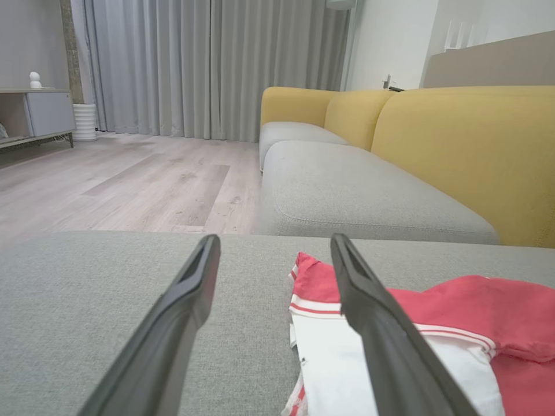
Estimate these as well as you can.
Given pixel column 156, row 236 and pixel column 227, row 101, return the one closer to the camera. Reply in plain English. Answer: Pixel column 156, row 236 is the nearer one.
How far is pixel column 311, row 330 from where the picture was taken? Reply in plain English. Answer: 23 centimeters.
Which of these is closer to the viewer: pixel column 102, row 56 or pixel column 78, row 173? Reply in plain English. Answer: Pixel column 78, row 173 is in front.
